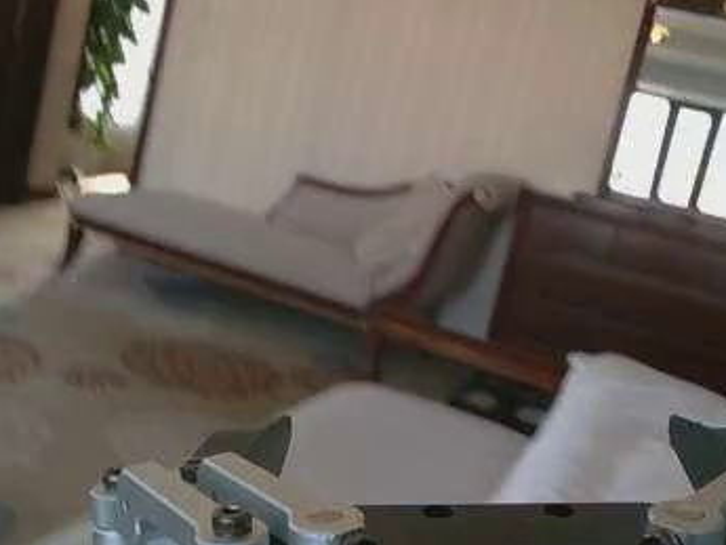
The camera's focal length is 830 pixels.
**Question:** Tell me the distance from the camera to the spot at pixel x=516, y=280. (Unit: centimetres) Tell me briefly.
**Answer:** Estimated at 325 cm.

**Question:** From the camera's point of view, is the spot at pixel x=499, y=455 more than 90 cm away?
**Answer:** yes

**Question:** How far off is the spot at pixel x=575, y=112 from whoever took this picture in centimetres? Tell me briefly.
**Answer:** 357 cm.

